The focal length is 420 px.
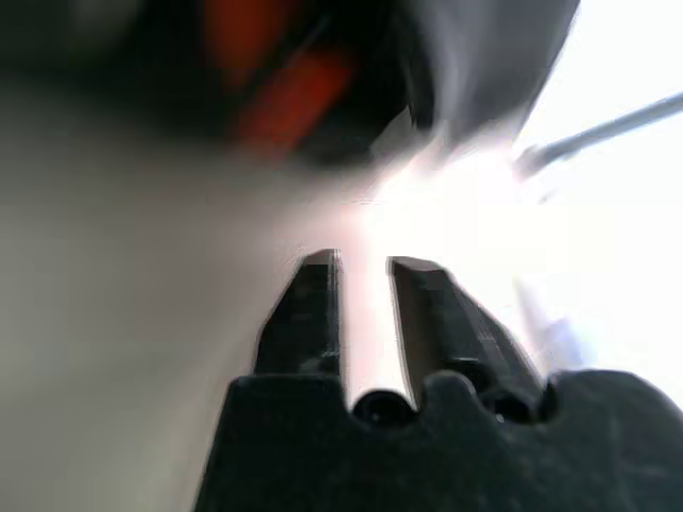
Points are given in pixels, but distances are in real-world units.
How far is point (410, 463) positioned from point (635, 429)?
3.1 cm

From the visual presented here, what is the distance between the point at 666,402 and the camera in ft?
0.198

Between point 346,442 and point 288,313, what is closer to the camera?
point 346,442

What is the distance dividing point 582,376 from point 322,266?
0.163 ft

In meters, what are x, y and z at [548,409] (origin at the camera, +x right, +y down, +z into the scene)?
(0.031, 0.023, 0.061)

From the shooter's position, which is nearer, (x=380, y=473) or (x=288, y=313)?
(x=380, y=473)

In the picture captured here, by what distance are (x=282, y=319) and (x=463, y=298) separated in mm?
34

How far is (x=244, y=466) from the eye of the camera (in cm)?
5.1

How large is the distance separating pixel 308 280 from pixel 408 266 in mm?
24

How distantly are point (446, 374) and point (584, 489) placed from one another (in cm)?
2.3

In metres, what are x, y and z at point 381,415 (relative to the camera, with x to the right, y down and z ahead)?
(0.007, 0.025, 0.065)

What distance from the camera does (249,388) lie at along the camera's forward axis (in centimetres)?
6.2

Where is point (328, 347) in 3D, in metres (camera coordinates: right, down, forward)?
(-0.002, 0.015, 0.068)

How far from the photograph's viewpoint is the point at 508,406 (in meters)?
0.067

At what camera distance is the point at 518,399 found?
66mm

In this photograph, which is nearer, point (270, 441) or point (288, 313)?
point (270, 441)

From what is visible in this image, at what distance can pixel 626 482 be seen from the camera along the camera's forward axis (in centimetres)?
4.8

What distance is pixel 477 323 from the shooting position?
74mm

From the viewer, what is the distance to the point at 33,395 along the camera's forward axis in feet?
0.255

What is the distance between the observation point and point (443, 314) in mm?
75
